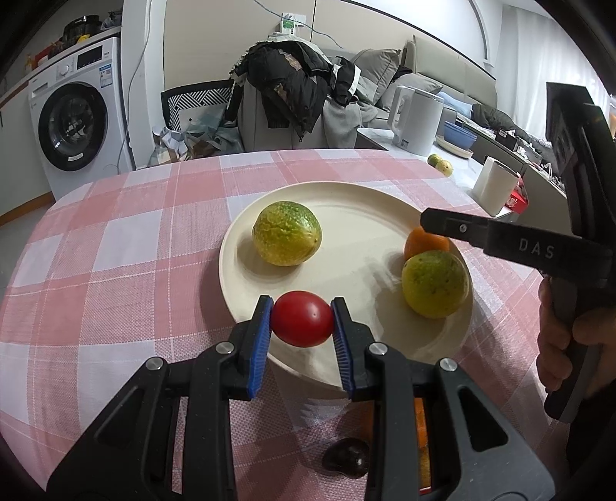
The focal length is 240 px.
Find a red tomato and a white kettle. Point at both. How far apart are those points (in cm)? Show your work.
Red tomato: pixel (302, 324), depth: about 11.0 cm
White kettle: pixel (418, 120), depth: about 62.6 cm
Difference in the image plane: about 57.4 cm
Depth difference = 62.6 - 11.0 = 51.6 cm
Total distance = sqrt(difference in the image plane^2 + depth difference^2) = sqrt(57.4^2 + 51.6^2) = 77.2 cm
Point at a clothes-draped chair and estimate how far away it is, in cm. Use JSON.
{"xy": [293, 93], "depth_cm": 81.5}
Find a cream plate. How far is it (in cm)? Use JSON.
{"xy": [347, 227], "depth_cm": 22.7}
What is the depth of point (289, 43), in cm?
79.0
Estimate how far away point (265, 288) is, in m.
0.17
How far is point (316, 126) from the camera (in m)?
1.02
